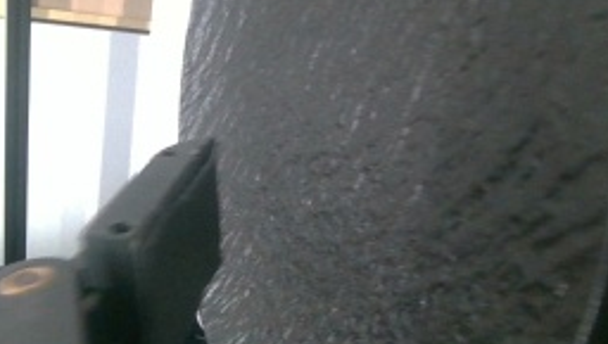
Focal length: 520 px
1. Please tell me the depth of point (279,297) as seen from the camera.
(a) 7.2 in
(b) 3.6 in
a
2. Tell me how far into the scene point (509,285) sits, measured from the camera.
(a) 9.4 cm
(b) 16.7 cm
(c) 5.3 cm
a
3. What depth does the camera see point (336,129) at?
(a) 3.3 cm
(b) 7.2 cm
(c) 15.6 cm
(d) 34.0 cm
c
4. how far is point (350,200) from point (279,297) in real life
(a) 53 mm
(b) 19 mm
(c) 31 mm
a
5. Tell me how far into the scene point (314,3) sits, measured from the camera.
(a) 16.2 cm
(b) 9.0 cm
a
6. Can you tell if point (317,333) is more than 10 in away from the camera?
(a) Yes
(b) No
b
